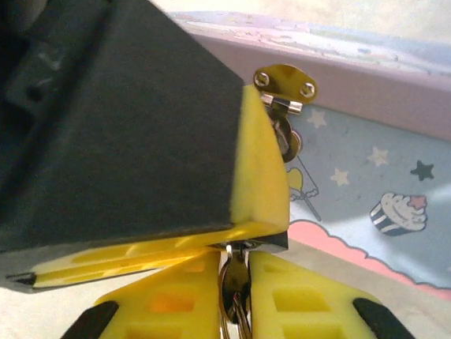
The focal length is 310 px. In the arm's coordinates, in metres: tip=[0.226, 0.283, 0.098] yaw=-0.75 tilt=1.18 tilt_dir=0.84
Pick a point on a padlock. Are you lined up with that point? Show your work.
Padlock: at (276, 242)
Spot straight below the gripper: (234, 267)
Error right in the image ≈ 0.012 m
Error up in the image ≈ 0.002 m
Image right, in the arm's axes = (cos(yaw), sin(yaw)) = (cos(-0.75), sin(-0.75)) = (0.732, -0.682)
Image up, in the arm's axes = (-sin(yaw), cos(yaw)) = (0.682, 0.732)
Move = error right × image right + error up × image up = 0.012 × (0.732, -0.682) + 0.002 × (0.682, 0.732) = (0.010, -0.007) m
Goal = tip + move = (0.226, 0.283) + (0.010, -0.007) = (0.236, 0.276) m
Distance to move = √(0.010² + (-0.007)²) = 0.012 m
Lined up (within 0.02 m)? 0.012 < 0.02, so yes
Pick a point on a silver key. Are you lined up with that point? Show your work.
Silver key: at (234, 289)
Spot straight below the gripper: (234, 267)
Error right in the image ≈ 0.000 m
Error up in the image ≈ -0.009 m
Image right, in the arm's axes = (cos(yaw), sin(yaw)) = (cos(-0.75), sin(-0.75)) = (0.732, -0.682)
Image up, in the arm's axes = (-sin(yaw), cos(yaw)) = (0.682, 0.732)
Move = error right × image right + error up × image up = 0.000 × (0.732, -0.682) + (-0.009) × (0.682, 0.732) = (-0.006, -0.007) m
Goal = tip + move = (0.226, 0.283) + (-0.006, -0.007) = (0.220, 0.276) m
Distance to move = √((-0.006)² + (-0.007)²) = 0.009 m
Lined up (within 0.02 m)? 0.009 < 0.02, so yes
